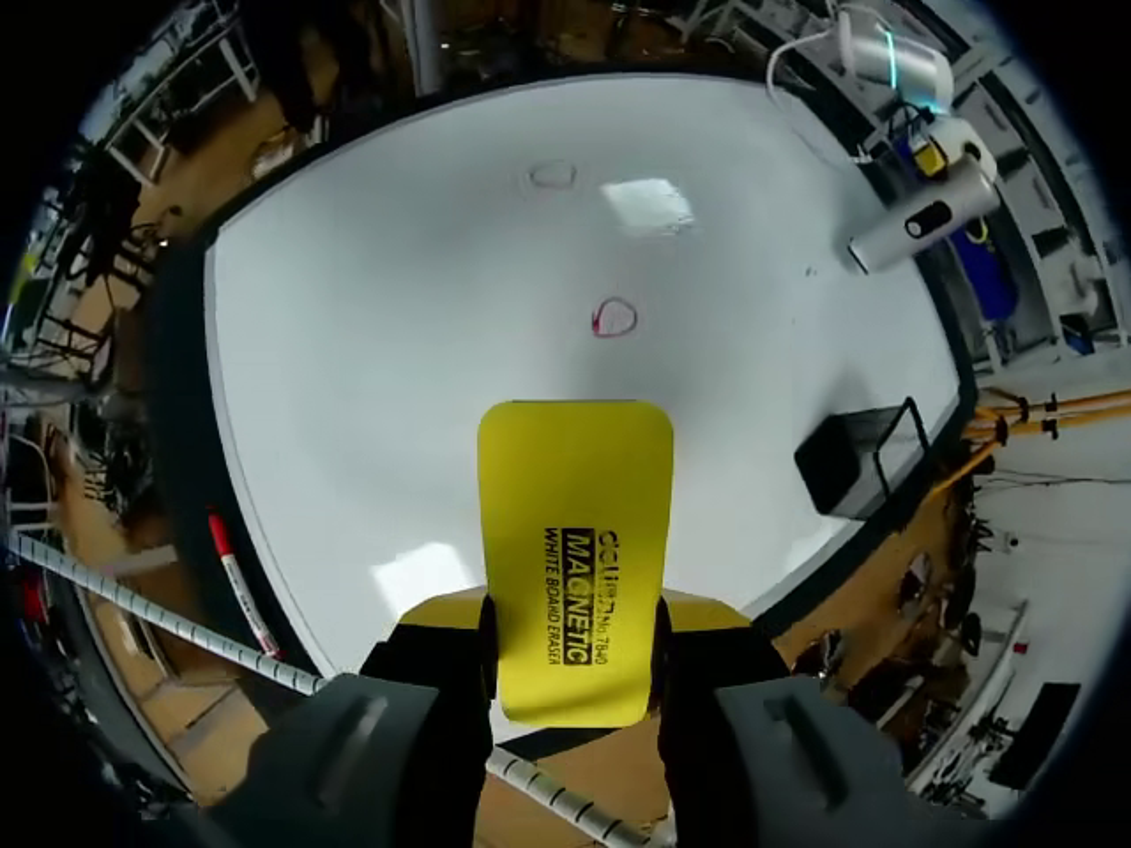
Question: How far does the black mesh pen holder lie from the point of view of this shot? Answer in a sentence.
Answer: The black mesh pen holder sits about 267 millimetres away.

